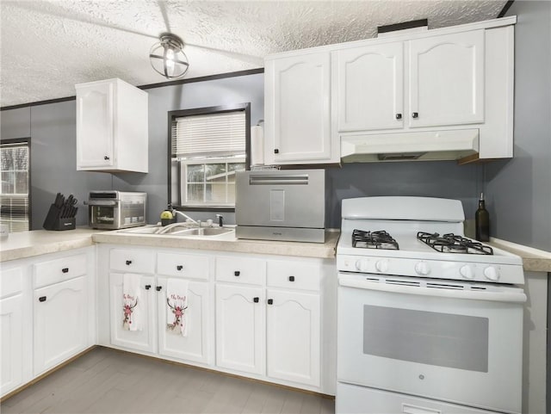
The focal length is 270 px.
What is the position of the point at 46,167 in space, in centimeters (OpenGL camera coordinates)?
(-268, 46, -314)

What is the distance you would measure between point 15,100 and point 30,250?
261 cm

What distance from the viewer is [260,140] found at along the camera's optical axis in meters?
2.11

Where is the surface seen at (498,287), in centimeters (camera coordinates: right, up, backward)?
(100, -36, -120)

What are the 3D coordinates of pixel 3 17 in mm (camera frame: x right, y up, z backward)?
(-1757, 1221, -1731)

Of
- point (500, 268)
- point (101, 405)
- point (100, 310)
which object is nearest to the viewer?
point (500, 268)

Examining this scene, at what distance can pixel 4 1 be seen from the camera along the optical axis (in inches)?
62.9

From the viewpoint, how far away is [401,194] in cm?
201

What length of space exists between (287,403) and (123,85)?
112 inches

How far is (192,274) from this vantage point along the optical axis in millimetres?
1828

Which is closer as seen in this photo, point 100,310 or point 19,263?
point 19,263

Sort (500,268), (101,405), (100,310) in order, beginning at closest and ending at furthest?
(500,268)
(101,405)
(100,310)

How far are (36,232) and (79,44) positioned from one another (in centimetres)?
154

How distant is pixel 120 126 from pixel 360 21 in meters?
2.12

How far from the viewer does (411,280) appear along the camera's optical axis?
1299 millimetres

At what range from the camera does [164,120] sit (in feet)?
8.79

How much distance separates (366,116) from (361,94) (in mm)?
152

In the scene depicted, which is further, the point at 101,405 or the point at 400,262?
the point at 101,405

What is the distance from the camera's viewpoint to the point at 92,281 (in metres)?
2.06

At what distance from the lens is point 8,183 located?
3359mm

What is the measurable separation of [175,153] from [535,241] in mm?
2766

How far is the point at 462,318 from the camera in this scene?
4.06 feet

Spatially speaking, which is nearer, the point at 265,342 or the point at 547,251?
the point at 547,251
